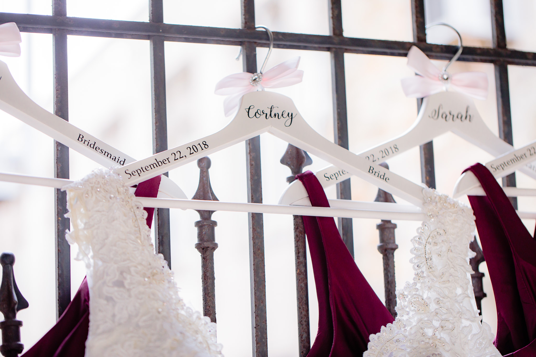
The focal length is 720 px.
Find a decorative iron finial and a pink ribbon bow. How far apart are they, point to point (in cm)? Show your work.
Decorative iron finial: at (388, 250), depth ≈ 99.1 cm
Pink ribbon bow: at (257, 82), depth ≈ 91.2 cm
Gap across the image ≈ 28.5 cm
Depth gap = 99.1 − 91.2 = 7.9 cm
Distance = √(gap across the image² + depth gap²) = √(28.5² + 7.9²) = 29.6 cm
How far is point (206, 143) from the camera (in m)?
0.839
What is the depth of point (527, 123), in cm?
121.6
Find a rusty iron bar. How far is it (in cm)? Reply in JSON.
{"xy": [206, 239], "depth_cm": 92.3}
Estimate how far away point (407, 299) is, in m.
0.867
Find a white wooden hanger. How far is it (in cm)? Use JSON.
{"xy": [282, 128], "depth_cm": 87.3}
